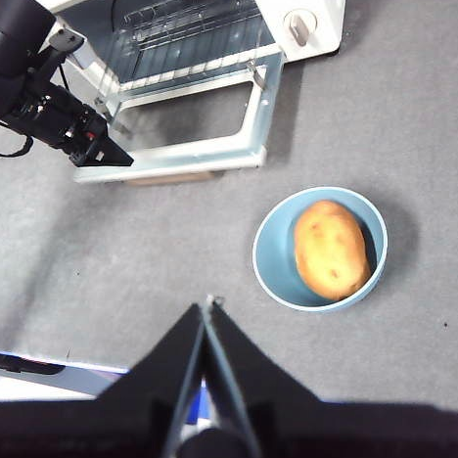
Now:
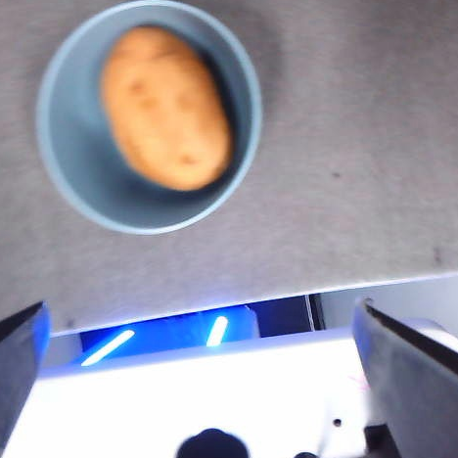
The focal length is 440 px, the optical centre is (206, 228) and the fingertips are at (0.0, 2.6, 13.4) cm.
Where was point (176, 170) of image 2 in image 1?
[325, 278]
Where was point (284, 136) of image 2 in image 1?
[410, 288]
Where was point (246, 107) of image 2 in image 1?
[380, 256]
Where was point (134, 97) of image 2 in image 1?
[311, 230]
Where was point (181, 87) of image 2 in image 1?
[340, 231]
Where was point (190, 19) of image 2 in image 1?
[357, 201]
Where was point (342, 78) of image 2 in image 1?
out of view
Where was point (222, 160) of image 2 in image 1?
[356, 282]
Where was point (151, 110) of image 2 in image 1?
[319, 238]
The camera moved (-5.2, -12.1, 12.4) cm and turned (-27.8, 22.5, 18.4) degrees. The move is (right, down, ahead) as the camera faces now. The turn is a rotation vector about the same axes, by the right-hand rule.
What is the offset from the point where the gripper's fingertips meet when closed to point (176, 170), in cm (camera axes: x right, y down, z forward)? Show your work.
Same point in image 1: (325, 278)
Lens distortion: small
Corrected for the turn = (325, 278) rotated by (27.8, -22.5, -18.4) degrees = (124, 45)
Disparity in y = 45 - 170 = -125 px
Pixels from centre = 45 - 228 = -183 px
Depth = (focal length × move down - pixels from centre × move ahead) / disparity = (440 × (-12.1) - (-183) × 12.4) / (-125) = (-5324 - (-2269.2)) / (-125) = -3054.8 / (-125) = 24.4 cm
Right of the camera = (x - centre x) × depth / focal length = (176 - 206) × 24.4 / 440 = -1.7 cm
Down from the camera = (y - centre y) × depth / focal length = (170 - 228) × 24.4 / 440 = -3.2 cm
From the fingertips = (right, down, depth) - fingertips = (-1.7, -3.2, 24.4) - (0.0, 2.6, 13.4) = (-1.7, -5.8, 11.0) cm
If I closed now, would that point be between the fingertips? no
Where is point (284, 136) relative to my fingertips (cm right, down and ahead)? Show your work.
Same point in image 1: (410, 288)
Lens distortion: small
Corrected for the turn = (410, 288) rotated by (27.8, -22.5, -18.4) degrees = (205, 33)
Disparity in y = 33 - 136 = -103 px
Pixels from centre = 33 - 228 = -195 px
Depth = (focal length × move down - pixels from centre × move ahead) / disparity = (440 × (-12.1) - (-195) × 12.4) / (-103) = (-5324 - (-2418)) / (-103) = -2906 / (-103) = 28.2 cm
Right of the camera = (x - centre x) × depth / focal length = (284 - 206) × 28.2 / 440 = 5.0 cm
Down from the camera = (y - centre y) × depth / focal length = (136 - 228) × 28.2 / 440 = -5.9 cm
From the fingertips = (right, down, depth) - fingertips = (5.0, -5.9, 28.2) - (0.0, 2.6, 13.4) = (5.0, -8.5, 14.8) cm
If I closed now, would that point be between the fingertips? no
